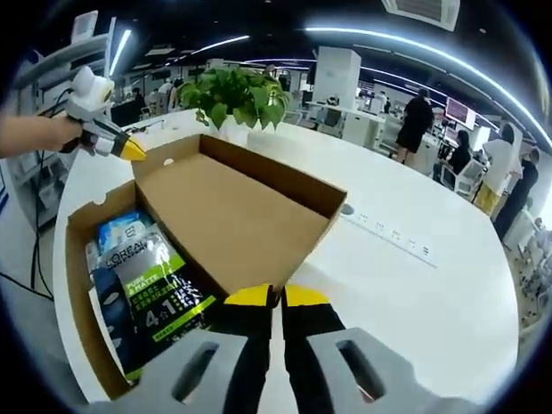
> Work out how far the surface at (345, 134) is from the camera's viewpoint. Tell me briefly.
The surface at (345, 134) sits 2720 mm from the camera.
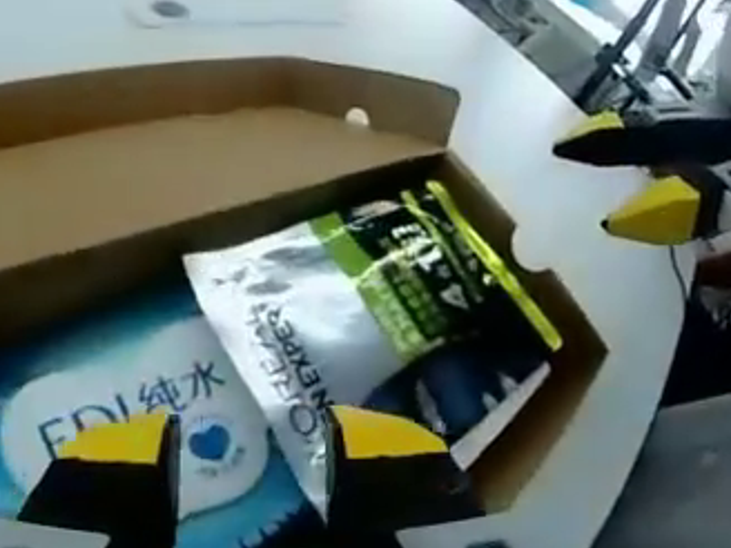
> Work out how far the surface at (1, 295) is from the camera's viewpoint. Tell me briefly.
The surface at (1, 295) sits 118 mm from the camera.
